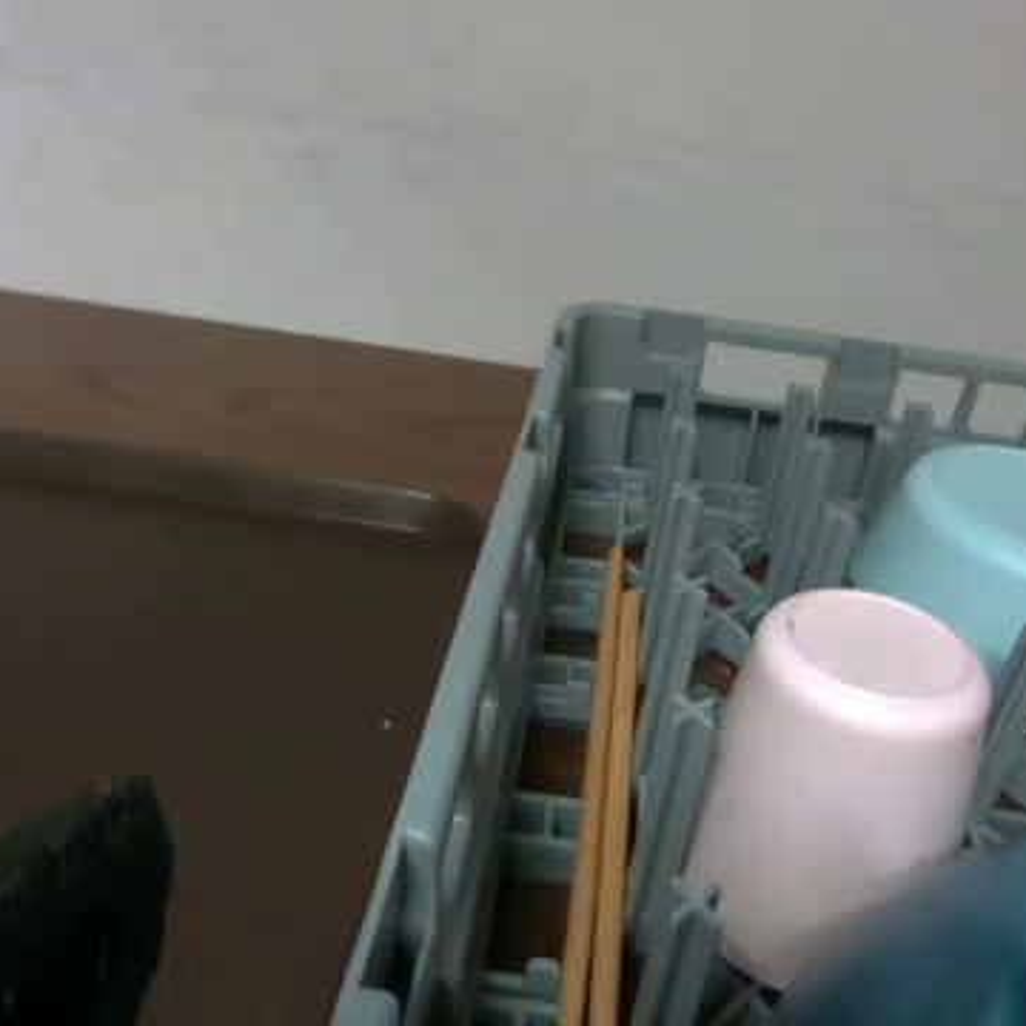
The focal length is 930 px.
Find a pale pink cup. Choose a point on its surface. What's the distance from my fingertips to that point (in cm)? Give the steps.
Where the fingertips would meet: at (602, 848), depth: about 9.5 cm
Pale pink cup: at (830, 822), depth: about 21.1 cm
Ahead = object depth - fingertip depth = 21.1 - 9.5 = 11.6 cm
Right of the fingertips: about 5.2 cm
Down from the fingertips: about 3.7 cm
Total distance = sqrt(ahead^2 + right^2 + down^2) = sqrt(11.6^2 + 5.2^2 + 3.7^2) = 13.2 cm
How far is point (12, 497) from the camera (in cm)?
42.0
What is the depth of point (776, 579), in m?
0.401
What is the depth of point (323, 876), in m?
0.274
